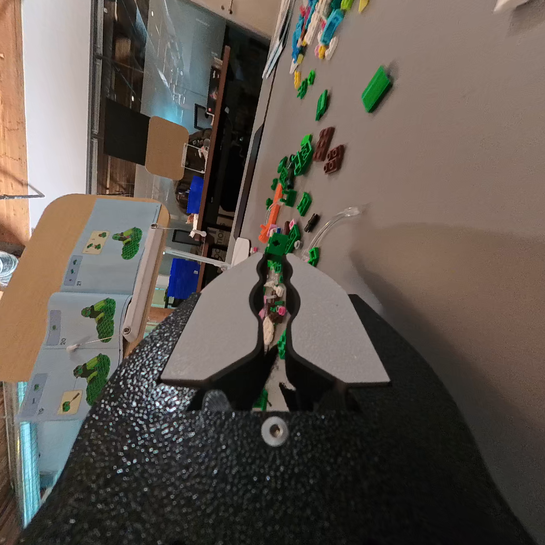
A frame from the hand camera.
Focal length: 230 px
how far away is the spot at (35, 129) from the camera in this shot
(in centimetres) A rough figure will do.

288 centimetres

The spot at (66, 178) to the spot at (496, 106), how far, in centimetres? A rough figure will do.

439 centimetres

I'm trying to tell which is farther from the camera, the spot at (496, 106) or the spot at (27, 36).

the spot at (27, 36)

What's the spatial distance between the spot at (35, 129) and the spot at (542, 396), in centimetres? A rough figure will do.

454 centimetres

How far does the spot at (469, 477) lie from the point of view of this shot, in centimetres? A rough figure will do.

5 centimetres

From the spot at (469, 477), how far is the spot at (354, 29), in centimetres? A rough figure will do.

26 centimetres

Depth reading at the spot at (354, 29), in centimetres? A rough figure will do.

17 centimetres

